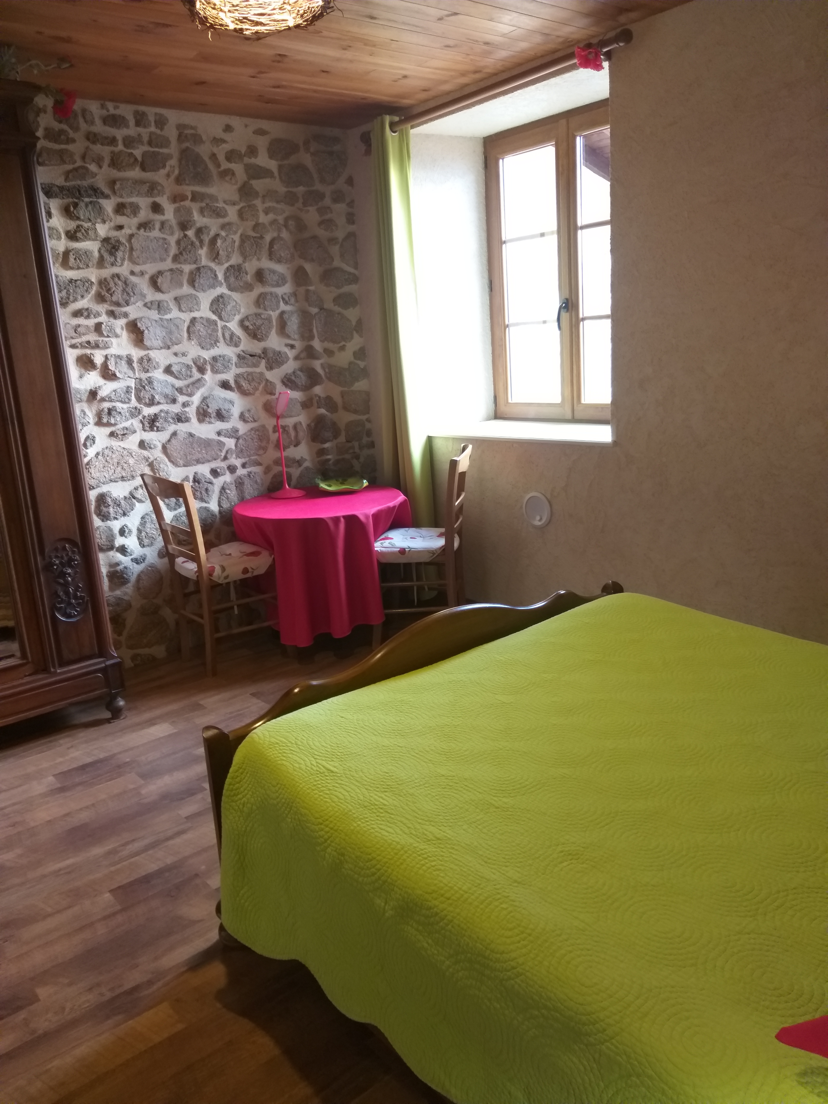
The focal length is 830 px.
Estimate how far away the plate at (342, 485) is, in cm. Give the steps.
Edges: (317, 485), (368, 483)
Physical size ~ 25.4 cm
Size in the image = sqrt((368 - 317)**2 + (485 - 483)**2) = 51 px
Distance from the camera = focal length * physical size / size in the image = 830 * 25.4 / 51 = 413.4 cm
